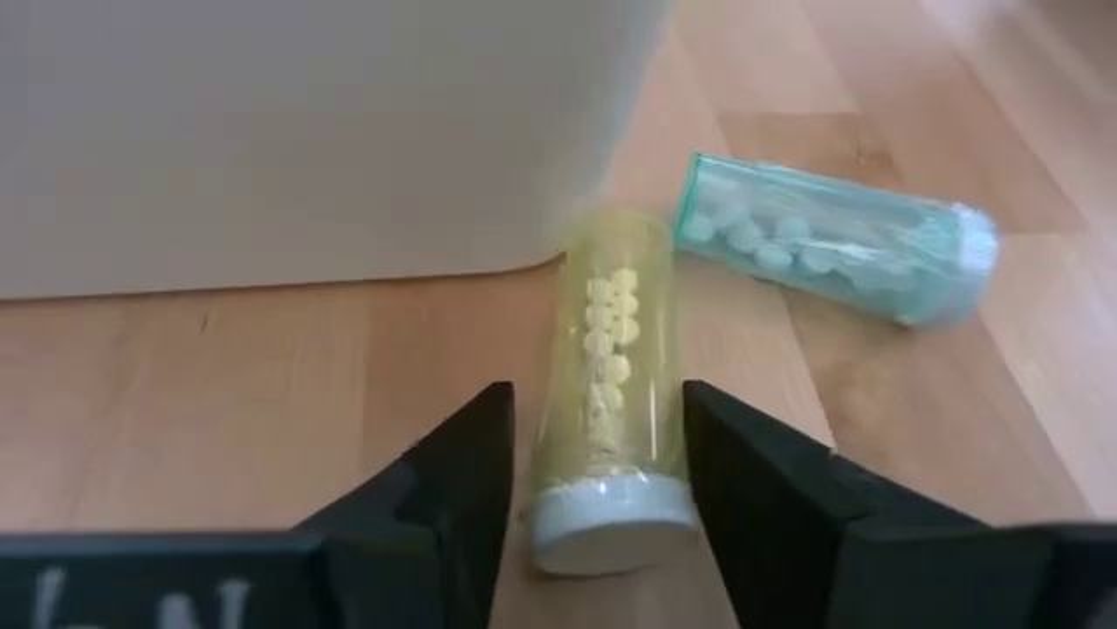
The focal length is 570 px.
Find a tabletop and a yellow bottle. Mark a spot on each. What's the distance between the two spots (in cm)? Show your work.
Tabletop: at (208, 402), depth ≈ 10.7 cm
Yellow bottle: at (601, 388), depth ≈ 9.5 cm
Offset in the image plane ≈ 7.4 cm
Depth offset = 10.7 - 9.5 = 1.2 cm
Distance = √(offset in the image plane² + depth offset²) = √(7.4² + 1.2²) = 7.5 cm
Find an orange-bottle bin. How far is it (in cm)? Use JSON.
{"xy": [315, 121], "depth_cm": 8.5}
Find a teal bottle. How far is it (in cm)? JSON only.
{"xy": [835, 240], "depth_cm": 12.0}
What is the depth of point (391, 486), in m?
0.067
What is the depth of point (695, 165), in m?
0.123
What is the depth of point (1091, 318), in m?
0.136
